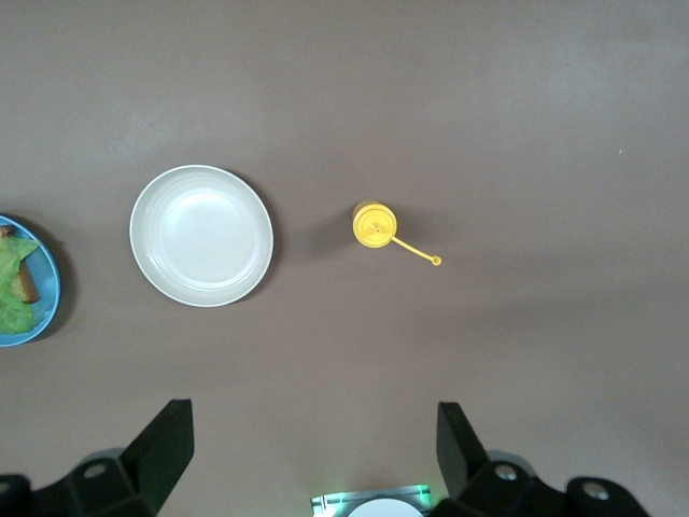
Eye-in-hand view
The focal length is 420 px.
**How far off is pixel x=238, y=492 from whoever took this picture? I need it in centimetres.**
68cm

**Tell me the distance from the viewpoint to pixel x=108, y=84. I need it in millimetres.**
556mm

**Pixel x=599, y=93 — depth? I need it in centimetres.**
56cm

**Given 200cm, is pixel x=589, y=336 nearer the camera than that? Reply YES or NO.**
YES

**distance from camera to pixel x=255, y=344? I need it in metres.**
0.63m

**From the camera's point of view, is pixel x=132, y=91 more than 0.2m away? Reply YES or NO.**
YES

